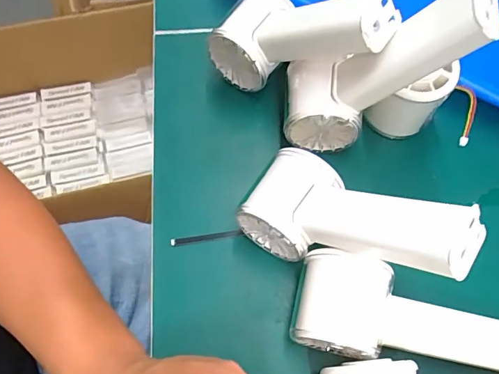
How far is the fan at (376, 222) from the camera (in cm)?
26.7
